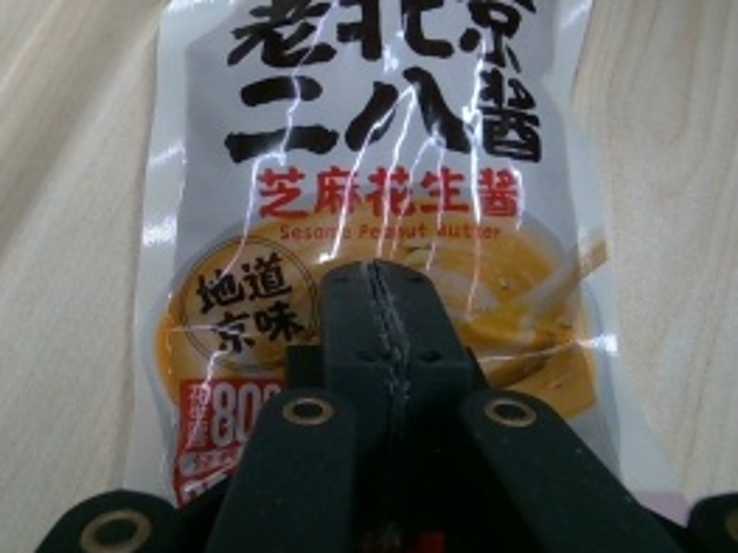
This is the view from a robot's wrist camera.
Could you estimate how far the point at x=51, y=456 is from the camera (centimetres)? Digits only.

9.7

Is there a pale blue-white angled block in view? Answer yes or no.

No.

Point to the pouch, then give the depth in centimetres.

x=383, y=119, 10.7 centimetres

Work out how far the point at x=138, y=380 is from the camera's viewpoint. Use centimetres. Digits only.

10.4

